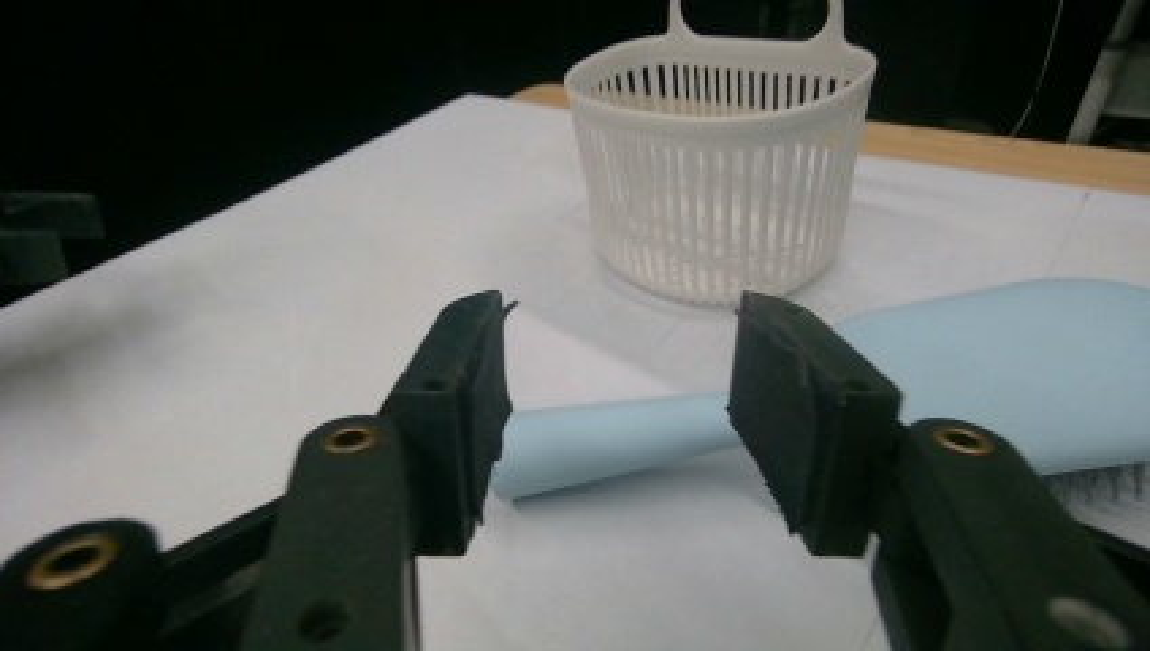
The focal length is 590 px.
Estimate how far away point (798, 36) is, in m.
1.673
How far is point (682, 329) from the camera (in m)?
0.269
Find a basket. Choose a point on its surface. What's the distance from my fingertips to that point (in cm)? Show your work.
Where the fingertips would meet: at (620, 359), depth: about 11.2 cm
Basket: at (725, 164), depth: about 22.3 cm
Ahead = object depth - fingertip depth = 22.3 - 11.2 = 11.1 cm
Right of the fingertips: about 4.8 cm
Down from the fingertips: about -6.7 cm
Distance = sqrt(ahead^2 + right^2 + down^2) = sqrt(11.1^2 + 4.8^2 + (-6.7)^2) = 13.8 cm
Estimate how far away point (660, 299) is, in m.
0.290
